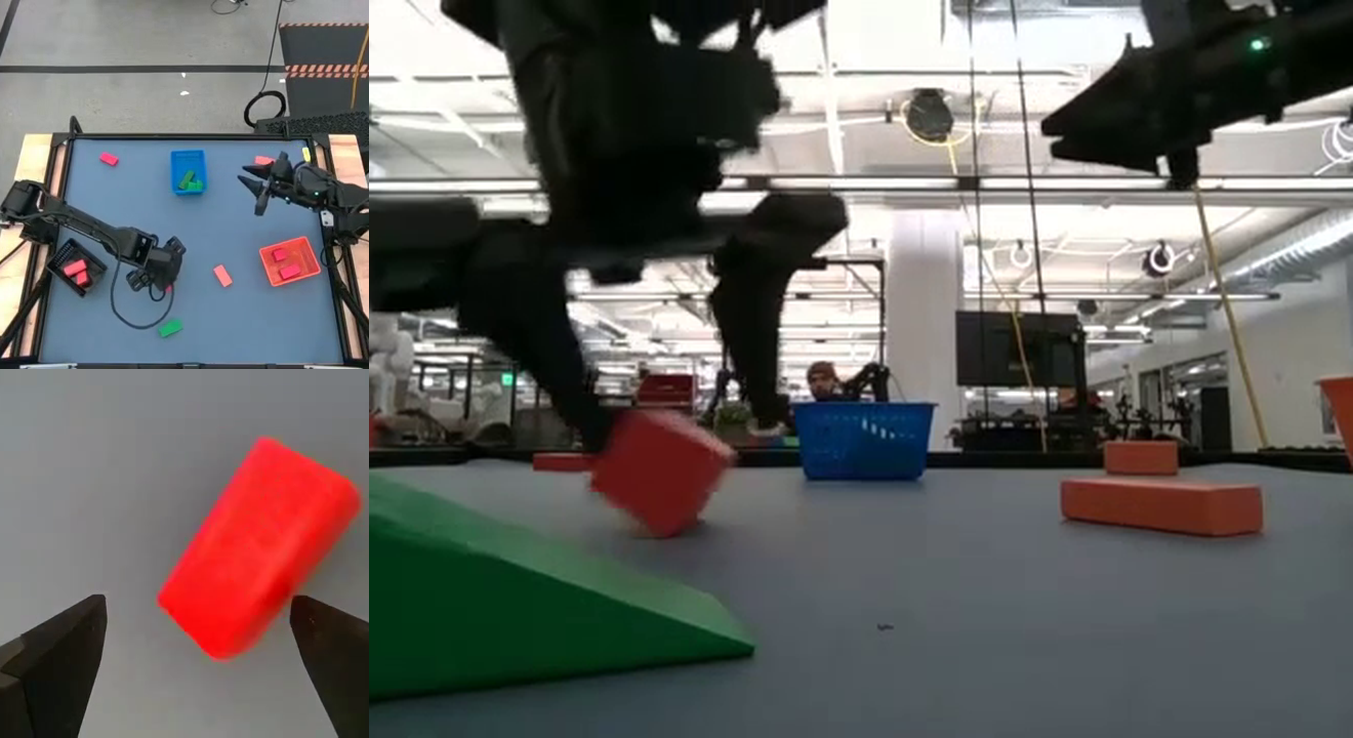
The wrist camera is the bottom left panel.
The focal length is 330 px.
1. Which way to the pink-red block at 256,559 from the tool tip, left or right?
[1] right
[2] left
1
